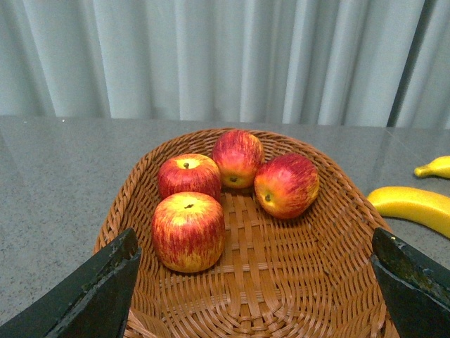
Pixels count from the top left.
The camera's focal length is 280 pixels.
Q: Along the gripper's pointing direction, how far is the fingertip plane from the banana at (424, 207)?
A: 18.9 cm.
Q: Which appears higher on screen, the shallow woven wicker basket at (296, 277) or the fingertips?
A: The fingertips.
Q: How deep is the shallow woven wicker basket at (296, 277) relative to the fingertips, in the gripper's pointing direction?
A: 9.7 cm.
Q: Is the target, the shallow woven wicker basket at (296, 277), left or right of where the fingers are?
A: Right.
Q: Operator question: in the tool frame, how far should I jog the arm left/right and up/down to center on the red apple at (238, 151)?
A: Right by 0.7 cm, down by 7.9 cm.
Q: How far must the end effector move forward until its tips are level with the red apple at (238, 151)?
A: 23.3 cm.
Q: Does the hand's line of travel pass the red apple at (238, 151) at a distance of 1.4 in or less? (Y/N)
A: N.
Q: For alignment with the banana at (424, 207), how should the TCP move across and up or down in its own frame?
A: Right by 23.0 cm, down by 13.2 cm.
